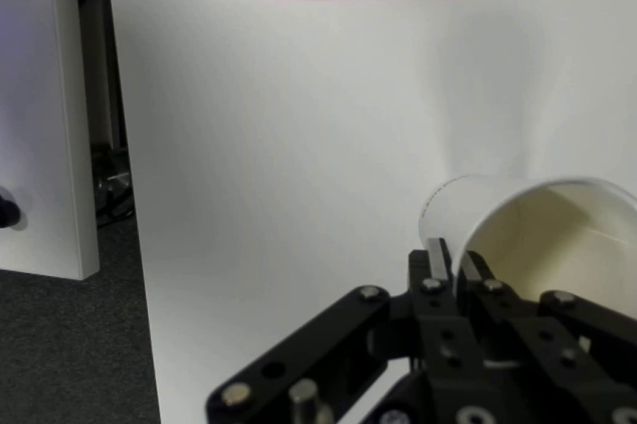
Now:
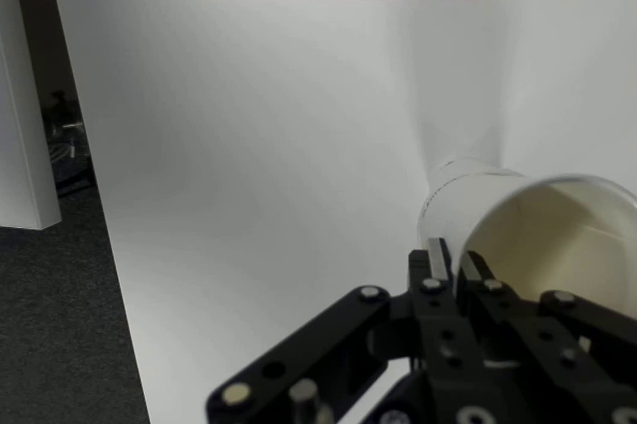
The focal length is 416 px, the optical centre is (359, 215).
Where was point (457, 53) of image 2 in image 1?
[487, 139]
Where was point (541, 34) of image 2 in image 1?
[564, 128]
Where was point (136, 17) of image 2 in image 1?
[193, 91]
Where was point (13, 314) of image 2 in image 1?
[7, 334]
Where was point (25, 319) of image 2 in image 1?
[19, 339]
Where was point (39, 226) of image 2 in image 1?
[80, 277]
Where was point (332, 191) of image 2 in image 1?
[363, 255]
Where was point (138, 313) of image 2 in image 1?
[166, 359]
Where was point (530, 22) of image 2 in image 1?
[555, 117]
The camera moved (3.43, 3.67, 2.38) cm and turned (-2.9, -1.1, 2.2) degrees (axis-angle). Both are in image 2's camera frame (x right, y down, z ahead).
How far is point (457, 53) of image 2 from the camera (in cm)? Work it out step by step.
In image 1: (487, 139)
Lens distortion: small
With the camera's turn undone = (487, 139) rotated by (2.9, 1.1, -2.2) degrees = (494, 111)
Parallax in y = 111 - 53 = 58 px
Pixels from centre = 111 - 215 = -104 px
Depth = (focal length * move down - pixels from centre * move ahead) / parallax = (416 * 3.67 - (-104) * 2.38) / 58 = (1526.72 - (-247.52)) / 58 = 1774.24 / 58 = 30.6 cm
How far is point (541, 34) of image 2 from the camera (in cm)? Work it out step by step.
In image 1: (564, 128)
Lens distortion: small
With the camera's turn undone = (564, 128) rotated by (2.9, 1.1, -2.2) degrees = (573, 97)
Parallax in y = 97 - 34 = 63 px
Pixels from centre = 97 - 215 = -118 px
Depth = (focal length * move down - pixels from centre * move ahead) / parallax = (416 * 3.67 - (-118) * 2.38) / 63 = (1526.72 - (-280.84)) / 63 = 1807.56 / 63 = 28.7 cm
